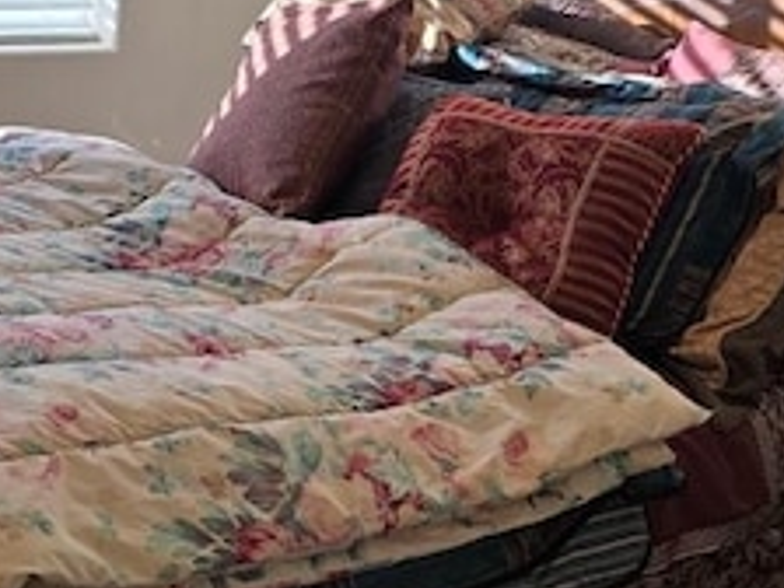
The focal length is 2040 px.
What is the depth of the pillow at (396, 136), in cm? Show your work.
Edge pixels: (434, 76), (345, 217)
Real span ≈ 26.1 cm
Span in the image = sqrt((434 - 345)^2 + (217 - 76)^2) = 167 px
Distance from the camera = focal length * real span / span in the image = 2040 * 26.1 / 167 = 318.8 cm
